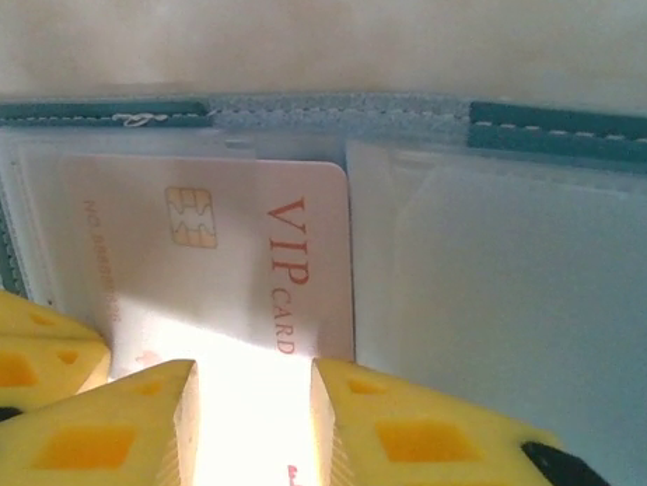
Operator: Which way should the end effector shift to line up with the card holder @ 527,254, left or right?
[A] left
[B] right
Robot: [B]
